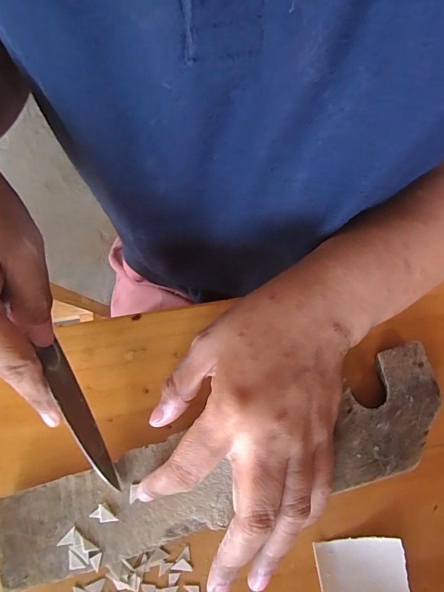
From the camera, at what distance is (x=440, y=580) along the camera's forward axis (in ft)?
0.60

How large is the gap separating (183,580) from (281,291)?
17.2 centimetres

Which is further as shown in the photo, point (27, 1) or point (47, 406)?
point (47, 406)

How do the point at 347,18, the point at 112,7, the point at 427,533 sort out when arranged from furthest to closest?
the point at 427,533 → the point at 112,7 → the point at 347,18

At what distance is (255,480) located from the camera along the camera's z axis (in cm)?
16.6

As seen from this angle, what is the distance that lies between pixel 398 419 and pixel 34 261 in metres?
0.22

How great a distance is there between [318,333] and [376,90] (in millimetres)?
111

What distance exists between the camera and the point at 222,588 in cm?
17.2

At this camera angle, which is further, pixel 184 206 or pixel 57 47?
pixel 184 206

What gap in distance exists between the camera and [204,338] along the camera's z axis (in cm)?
20.4

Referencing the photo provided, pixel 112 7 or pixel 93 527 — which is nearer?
pixel 112 7

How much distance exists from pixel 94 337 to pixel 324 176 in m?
0.18

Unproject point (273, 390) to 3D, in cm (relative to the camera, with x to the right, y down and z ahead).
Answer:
(2.5, 4.5, 17.2)

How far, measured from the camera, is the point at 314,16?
14.2cm

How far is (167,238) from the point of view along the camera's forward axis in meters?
0.29

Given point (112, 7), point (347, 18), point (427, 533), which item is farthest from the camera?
point (427, 533)

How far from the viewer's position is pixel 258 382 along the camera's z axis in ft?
0.56

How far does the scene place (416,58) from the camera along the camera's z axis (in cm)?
14.6

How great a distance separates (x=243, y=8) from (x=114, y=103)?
77 millimetres

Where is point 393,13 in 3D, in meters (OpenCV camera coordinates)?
(0.063, -0.102, 0.140)

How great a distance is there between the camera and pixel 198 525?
19.9 centimetres

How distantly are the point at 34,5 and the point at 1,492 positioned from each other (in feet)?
0.82

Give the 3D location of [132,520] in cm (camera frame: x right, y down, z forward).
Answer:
(-4.9, 12.6, 20.3)
